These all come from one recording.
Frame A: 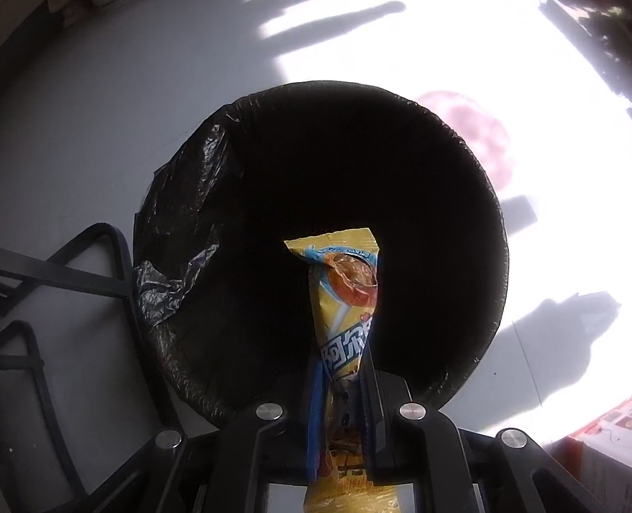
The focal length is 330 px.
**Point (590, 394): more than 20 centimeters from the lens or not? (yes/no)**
yes

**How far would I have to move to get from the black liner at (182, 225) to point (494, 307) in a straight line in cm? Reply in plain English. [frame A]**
Around 22.8 centimeters, point to point.

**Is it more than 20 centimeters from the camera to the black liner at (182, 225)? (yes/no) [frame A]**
yes

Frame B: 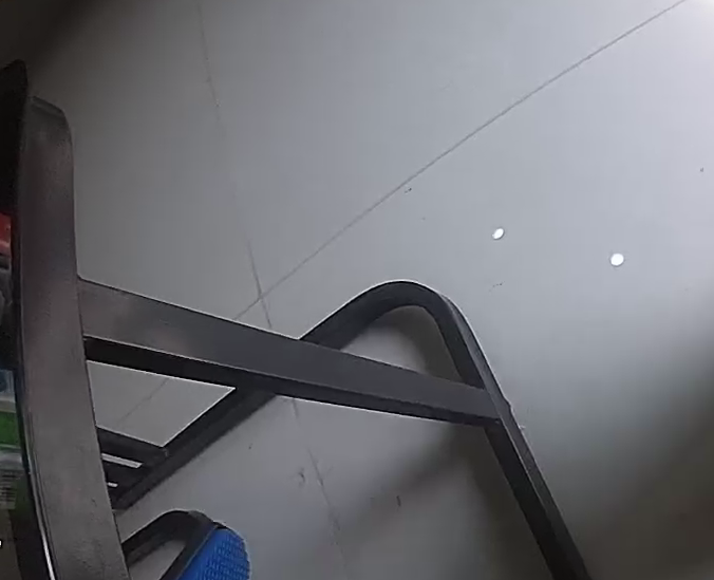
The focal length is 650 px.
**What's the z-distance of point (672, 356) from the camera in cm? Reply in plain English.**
Estimated at 48.1 centimeters.

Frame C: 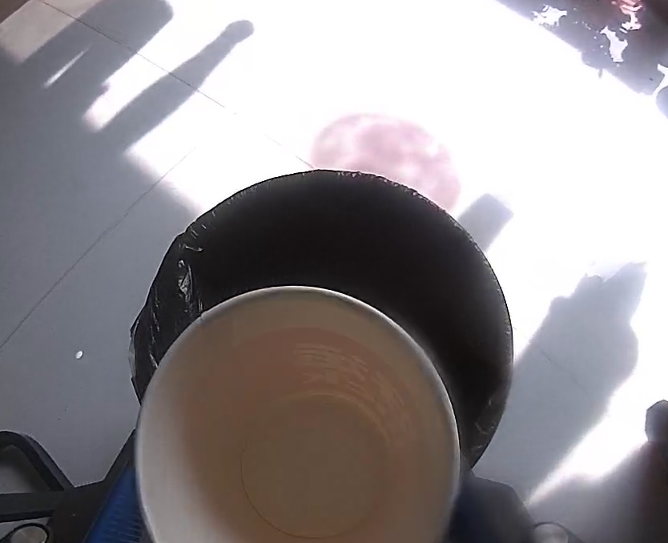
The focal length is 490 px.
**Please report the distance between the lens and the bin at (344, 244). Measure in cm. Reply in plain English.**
It's 40.5 centimeters away.

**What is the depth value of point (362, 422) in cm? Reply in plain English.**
The depth is 10.2 centimeters.

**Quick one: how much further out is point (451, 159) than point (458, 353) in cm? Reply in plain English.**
Point (451, 159) is farther by 36.8 centimeters.

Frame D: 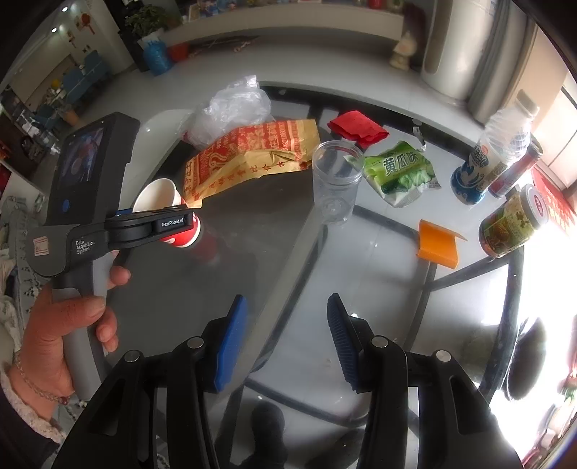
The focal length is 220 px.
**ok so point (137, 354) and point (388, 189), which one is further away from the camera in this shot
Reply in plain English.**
I think point (388, 189).

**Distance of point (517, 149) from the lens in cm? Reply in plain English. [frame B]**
62.8 centimeters or so.

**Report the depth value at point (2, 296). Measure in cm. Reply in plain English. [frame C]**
Looks like 66.7 centimeters.

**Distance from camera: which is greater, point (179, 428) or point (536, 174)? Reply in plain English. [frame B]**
Point (179, 428), by depth.

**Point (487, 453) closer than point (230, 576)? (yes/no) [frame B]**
no

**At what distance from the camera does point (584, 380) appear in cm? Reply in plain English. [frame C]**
Roughly 60.4 centimeters from the viewpoint.

